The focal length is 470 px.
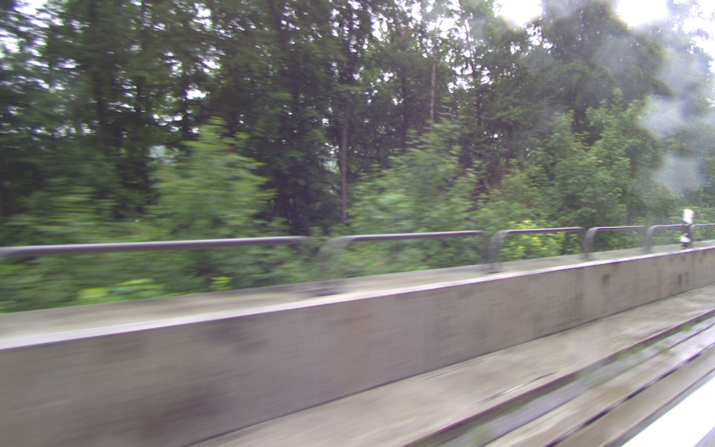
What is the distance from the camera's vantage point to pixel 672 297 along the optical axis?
696 cm

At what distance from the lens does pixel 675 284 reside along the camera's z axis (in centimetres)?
717

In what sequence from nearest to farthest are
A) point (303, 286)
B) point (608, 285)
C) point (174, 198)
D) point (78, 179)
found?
point (608, 285) < point (174, 198) < point (303, 286) < point (78, 179)

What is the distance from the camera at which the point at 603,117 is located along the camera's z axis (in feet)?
58.7

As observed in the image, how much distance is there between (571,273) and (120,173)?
1503 centimetres

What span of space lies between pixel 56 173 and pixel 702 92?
41.3 metres

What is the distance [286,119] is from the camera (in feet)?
62.6

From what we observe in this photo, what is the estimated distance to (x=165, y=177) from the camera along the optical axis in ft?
28.6

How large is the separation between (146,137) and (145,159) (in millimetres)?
3296

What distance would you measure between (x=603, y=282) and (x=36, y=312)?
26.6 ft

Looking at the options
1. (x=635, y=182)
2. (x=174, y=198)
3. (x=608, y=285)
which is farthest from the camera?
(x=635, y=182)

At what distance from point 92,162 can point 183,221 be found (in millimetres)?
8849

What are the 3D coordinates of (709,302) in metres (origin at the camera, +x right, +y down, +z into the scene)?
(5.26, 1.13, 6.65)

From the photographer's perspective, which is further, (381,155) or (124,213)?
(381,155)

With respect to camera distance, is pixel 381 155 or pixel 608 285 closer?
pixel 608 285

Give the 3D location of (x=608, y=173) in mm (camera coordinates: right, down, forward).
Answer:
(8531, -1621, 15275)

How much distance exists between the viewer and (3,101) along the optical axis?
1534 centimetres

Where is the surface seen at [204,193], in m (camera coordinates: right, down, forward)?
(-2.87, -0.55, 9.01)

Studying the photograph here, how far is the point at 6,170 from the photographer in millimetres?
14551

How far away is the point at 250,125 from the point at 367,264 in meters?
10.6

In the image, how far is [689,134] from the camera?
30045 millimetres

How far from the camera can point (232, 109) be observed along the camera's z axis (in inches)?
820

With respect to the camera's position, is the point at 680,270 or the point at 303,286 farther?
the point at 303,286
